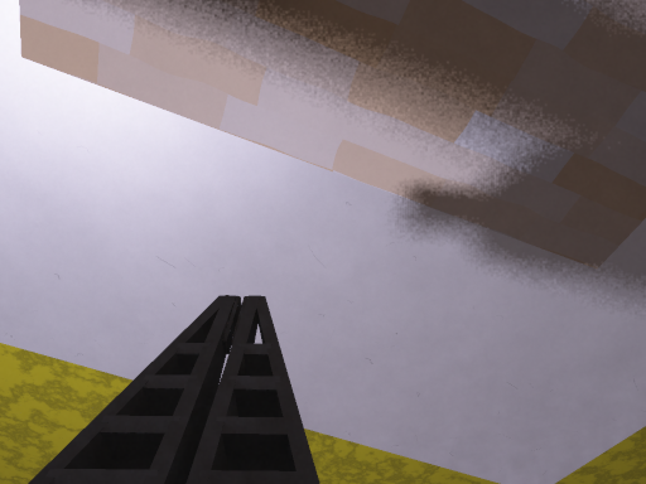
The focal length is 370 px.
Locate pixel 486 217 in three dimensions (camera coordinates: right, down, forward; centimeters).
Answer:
(10.8, -1.6, 24.7)

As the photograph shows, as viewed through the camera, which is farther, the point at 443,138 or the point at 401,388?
the point at 401,388

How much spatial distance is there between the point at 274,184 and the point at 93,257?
0.474 ft

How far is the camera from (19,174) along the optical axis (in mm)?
234

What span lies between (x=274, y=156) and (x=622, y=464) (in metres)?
2.108

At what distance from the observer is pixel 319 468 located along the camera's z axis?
1.602 metres

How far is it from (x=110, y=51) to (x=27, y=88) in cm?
5.6

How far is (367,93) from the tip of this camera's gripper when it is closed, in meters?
0.146

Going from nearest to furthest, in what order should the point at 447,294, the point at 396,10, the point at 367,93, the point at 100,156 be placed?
the point at 396,10, the point at 367,93, the point at 100,156, the point at 447,294

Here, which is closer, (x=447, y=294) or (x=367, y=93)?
(x=367, y=93)

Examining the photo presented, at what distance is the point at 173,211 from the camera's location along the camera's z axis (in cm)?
24.7

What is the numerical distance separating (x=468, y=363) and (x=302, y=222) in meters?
0.197

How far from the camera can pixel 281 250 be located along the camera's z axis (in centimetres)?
26.2

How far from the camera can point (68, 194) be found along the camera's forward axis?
0.241 metres

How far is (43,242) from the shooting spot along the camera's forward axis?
26.1 cm

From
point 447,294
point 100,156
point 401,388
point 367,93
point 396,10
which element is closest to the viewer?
point 396,10

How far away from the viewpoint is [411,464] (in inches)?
62.24

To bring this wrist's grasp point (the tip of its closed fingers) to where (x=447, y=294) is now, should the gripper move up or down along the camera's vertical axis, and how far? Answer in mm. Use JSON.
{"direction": "down", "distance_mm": 22}

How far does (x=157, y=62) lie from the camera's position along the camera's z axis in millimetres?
199

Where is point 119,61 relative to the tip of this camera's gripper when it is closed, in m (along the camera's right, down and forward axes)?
(-0.085, -0.114, 0.087)

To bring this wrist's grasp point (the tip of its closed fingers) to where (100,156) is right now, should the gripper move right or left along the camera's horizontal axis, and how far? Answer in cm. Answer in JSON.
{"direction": "left", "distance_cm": 11.2}

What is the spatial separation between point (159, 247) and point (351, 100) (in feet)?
0.538

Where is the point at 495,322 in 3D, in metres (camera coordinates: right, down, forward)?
(0.137, 0.064, 0.297)

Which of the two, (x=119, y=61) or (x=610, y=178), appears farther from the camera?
(x=610, y=178)

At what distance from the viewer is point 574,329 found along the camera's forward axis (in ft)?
0.986

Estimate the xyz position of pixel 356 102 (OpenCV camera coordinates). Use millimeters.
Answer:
(19, -78, 209)

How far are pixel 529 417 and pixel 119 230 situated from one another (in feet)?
1.307
